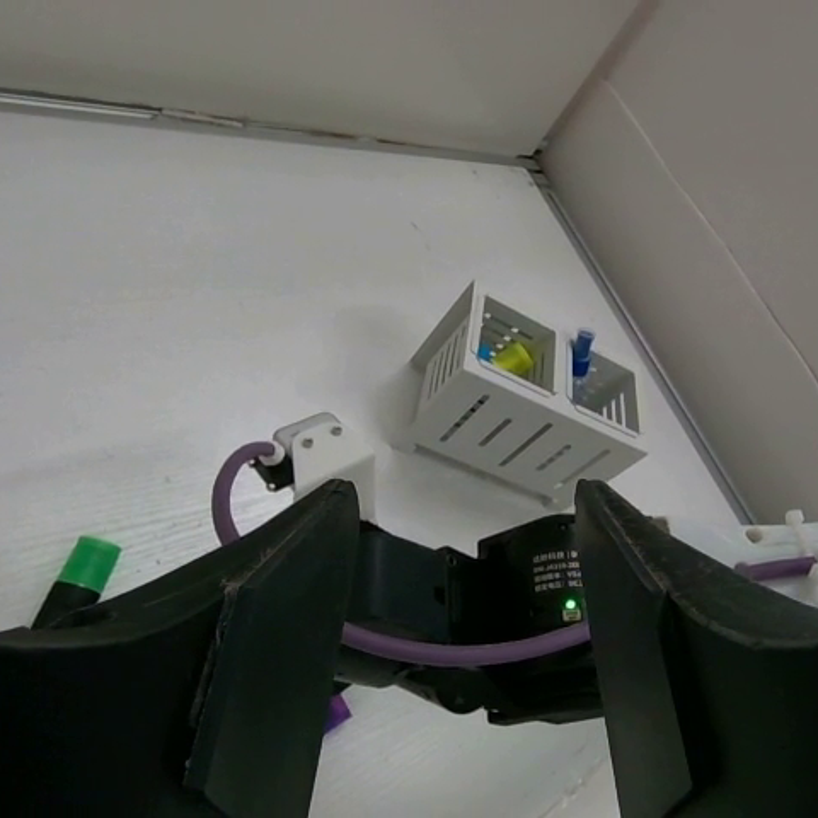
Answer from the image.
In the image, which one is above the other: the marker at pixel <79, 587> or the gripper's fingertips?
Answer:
the gripper's fingertips
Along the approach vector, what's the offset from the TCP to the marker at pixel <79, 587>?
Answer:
9.1cm
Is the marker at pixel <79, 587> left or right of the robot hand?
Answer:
left
